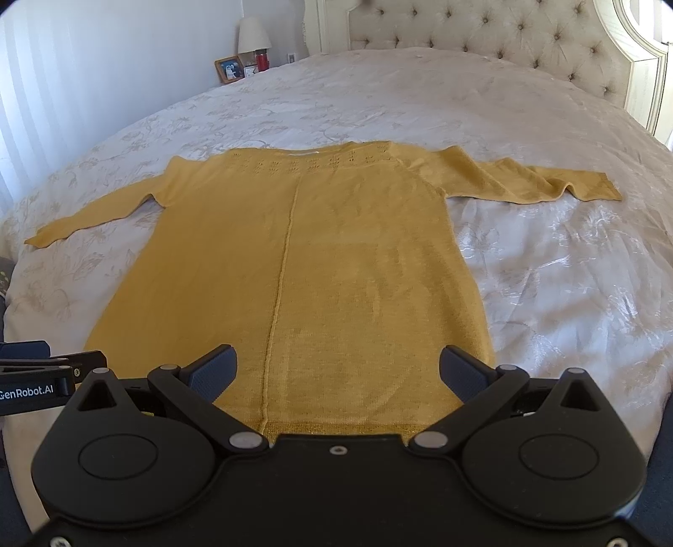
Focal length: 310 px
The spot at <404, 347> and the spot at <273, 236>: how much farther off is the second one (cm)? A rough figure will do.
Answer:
Approximately 10 cm.
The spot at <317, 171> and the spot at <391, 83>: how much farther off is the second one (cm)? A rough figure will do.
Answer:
Approximately 38 cm.
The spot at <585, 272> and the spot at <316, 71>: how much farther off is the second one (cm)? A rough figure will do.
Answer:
Approximately 70 cm.
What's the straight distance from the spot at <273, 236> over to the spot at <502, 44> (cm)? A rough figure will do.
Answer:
It's about 122 cm.
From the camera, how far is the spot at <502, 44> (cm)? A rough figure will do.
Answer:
Around 83 cm.
